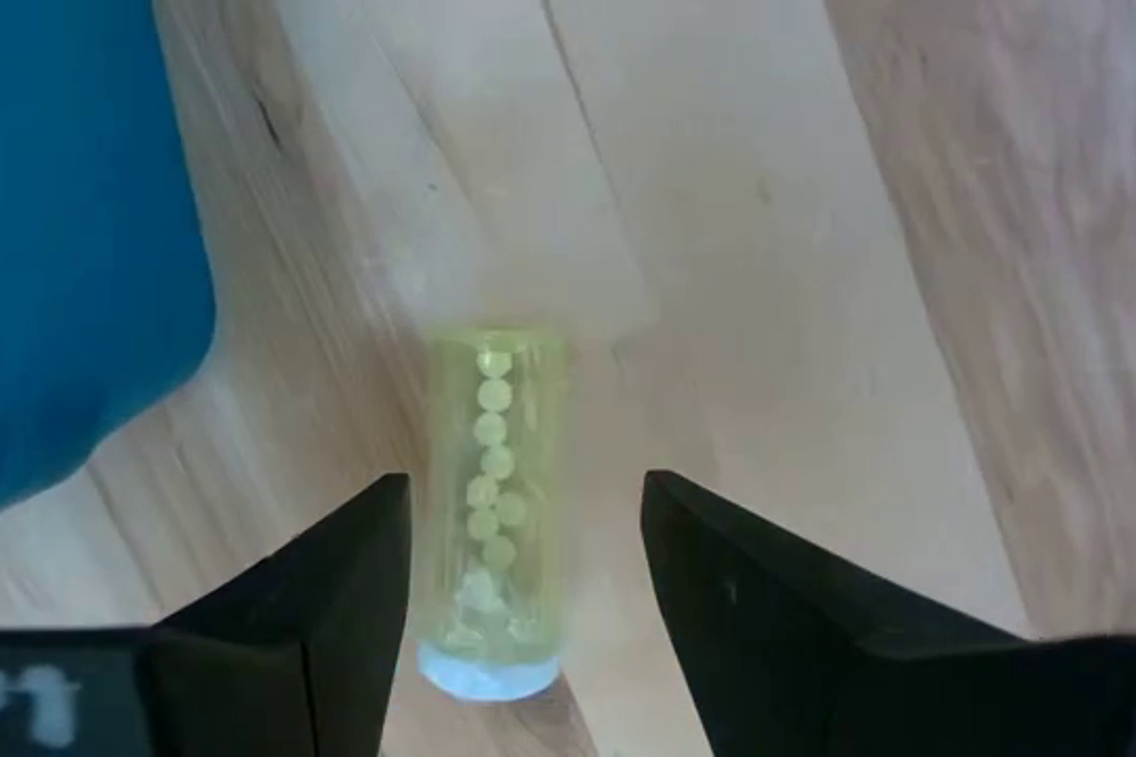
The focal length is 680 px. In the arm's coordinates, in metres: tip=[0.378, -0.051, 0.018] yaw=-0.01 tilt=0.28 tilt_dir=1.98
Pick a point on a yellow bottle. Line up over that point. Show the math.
Yellow bottle: at (493, 524)
Where the gripper would land: (538, 476)
Offset right in the picture ≈ -0.009 m
Offset up in the picture ≈ -0.009 m
Picture right, in the arm's axes = (cos(yaw), sin(yaw)) = (cos(-0.01), sin(-0.01)) = (1.000, -0.010)
Picture up, in the arm's axes = (-sin(yaw), cos(yaw)) = (0.010, 1.000)
Move = offset right × picture right + offset up × picture up = -0.009 × (1.000, -0.010) + (-0.009) × (0.010, 1.000) = (-0.009, -0.009) m
Target = tip + move = (0.378, -0.051) + (-0.009, -0.009) = (0.369, -0.060) m
Distance to move = √((-0.009)² + (-0.009)²) = 0.013 m
Lined up before the move (within 0.02 m)? 0.013 < 0.02, so yes
